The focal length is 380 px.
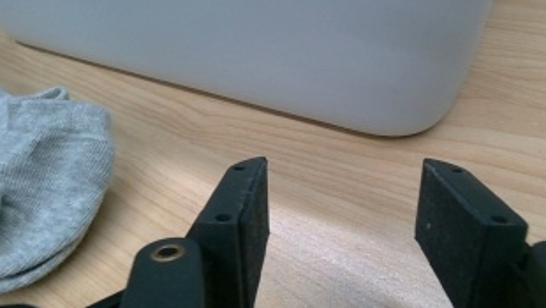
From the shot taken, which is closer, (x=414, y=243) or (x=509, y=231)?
(x=509, y=231)

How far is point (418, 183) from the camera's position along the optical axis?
0.15m

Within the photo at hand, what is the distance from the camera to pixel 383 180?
0.15m

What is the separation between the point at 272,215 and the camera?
148mm

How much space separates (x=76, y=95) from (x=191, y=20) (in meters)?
0.10

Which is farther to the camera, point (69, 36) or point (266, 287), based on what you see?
point (69, 36)

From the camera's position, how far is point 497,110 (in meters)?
0.17

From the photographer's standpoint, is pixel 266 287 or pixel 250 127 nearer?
pixel 266 287

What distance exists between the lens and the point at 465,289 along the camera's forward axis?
0.07 metres

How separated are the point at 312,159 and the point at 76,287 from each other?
100mm

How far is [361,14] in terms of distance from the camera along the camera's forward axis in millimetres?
124

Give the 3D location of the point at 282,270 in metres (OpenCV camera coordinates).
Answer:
(0.004, 0.040, 0.131)

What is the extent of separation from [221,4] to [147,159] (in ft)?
0.25

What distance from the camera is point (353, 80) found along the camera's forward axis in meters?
0.14

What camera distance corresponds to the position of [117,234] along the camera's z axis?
15.3cm

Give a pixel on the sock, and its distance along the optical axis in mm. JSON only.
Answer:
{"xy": [14, 192], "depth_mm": 146}

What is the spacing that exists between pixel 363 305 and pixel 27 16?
0.24 meters

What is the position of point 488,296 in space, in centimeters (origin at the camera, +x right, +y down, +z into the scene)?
(4.1, 2.7, 6.7)
